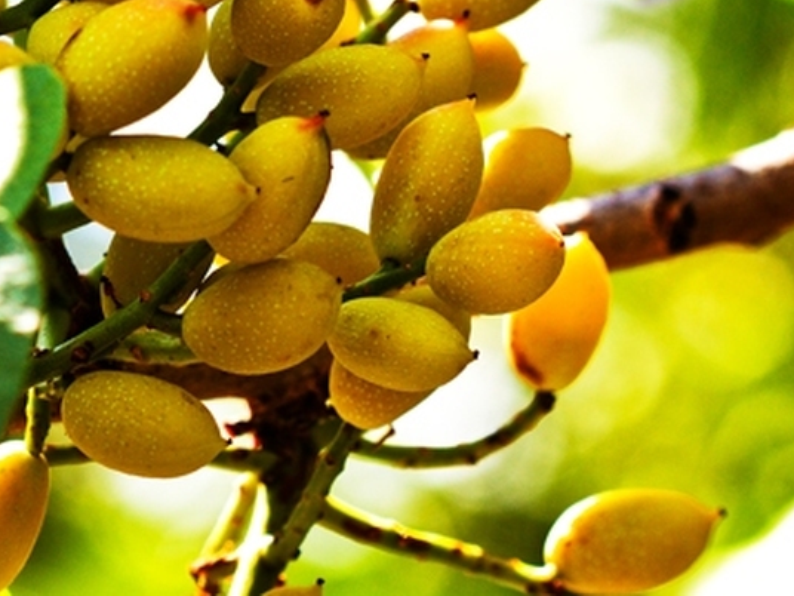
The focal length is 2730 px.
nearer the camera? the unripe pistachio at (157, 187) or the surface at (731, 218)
The unripe pistachio at (157, 187) is closer.
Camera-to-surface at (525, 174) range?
35.7 cm or so.
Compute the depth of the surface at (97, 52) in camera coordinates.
30.4 cm, roughly.
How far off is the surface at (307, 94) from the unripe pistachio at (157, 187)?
~3.3 cm
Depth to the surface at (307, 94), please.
Depth: 32.8 cm.
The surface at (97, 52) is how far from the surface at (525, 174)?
About 7.9 cm.
